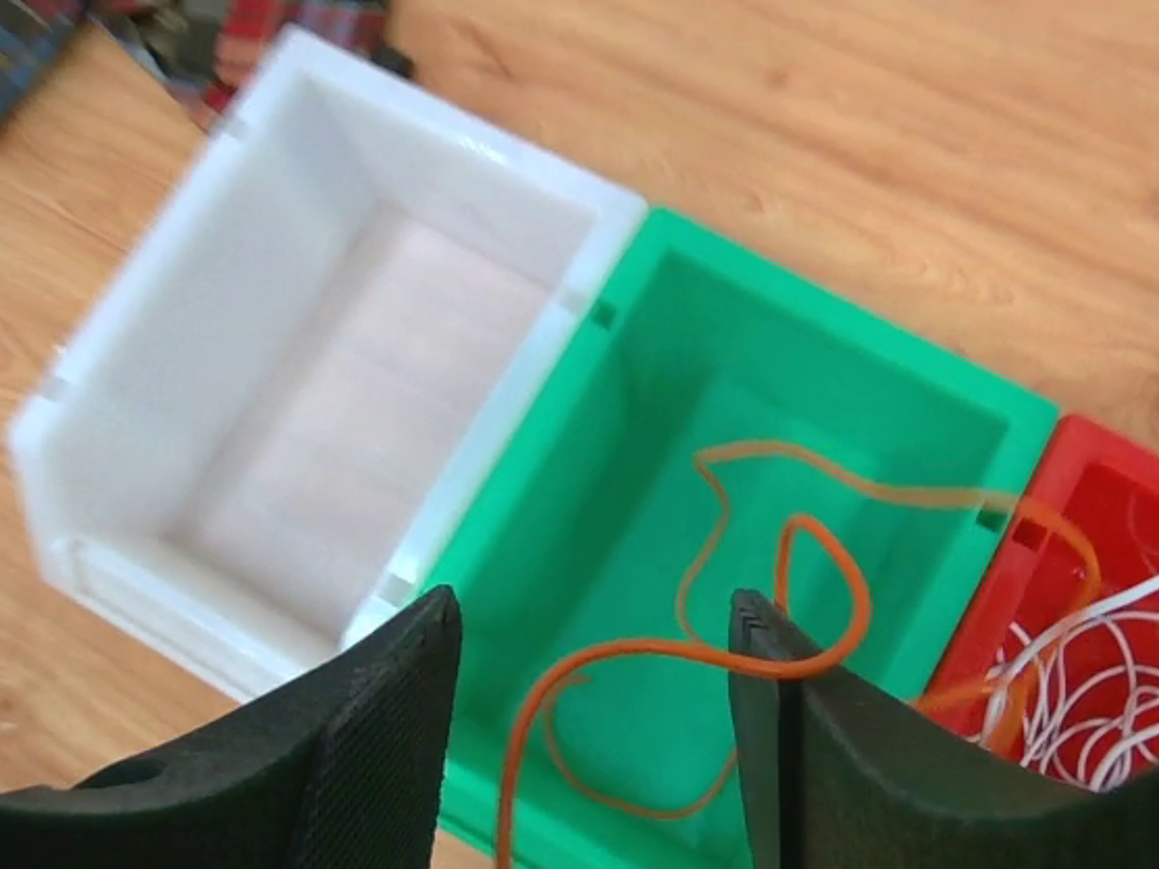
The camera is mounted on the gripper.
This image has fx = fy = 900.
Please tell me how long the white bin is. Round it.
18 centimetres
